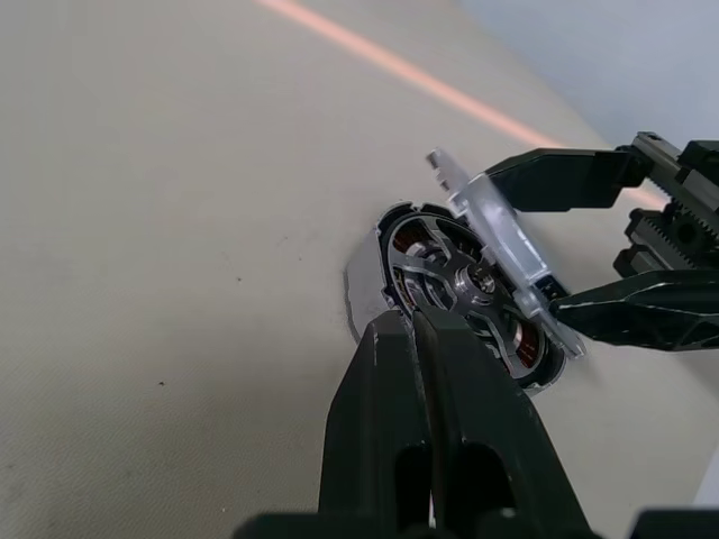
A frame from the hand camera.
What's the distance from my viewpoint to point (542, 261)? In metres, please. Approximately 0.156 m
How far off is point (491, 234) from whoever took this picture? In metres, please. Approximately 0.157 m
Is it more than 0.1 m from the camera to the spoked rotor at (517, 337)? Yes
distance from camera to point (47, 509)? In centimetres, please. Approximately 9.8 cm
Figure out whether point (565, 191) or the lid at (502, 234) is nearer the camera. The lid at (502, 234)
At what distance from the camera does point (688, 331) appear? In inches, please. Approximately 6.0 in
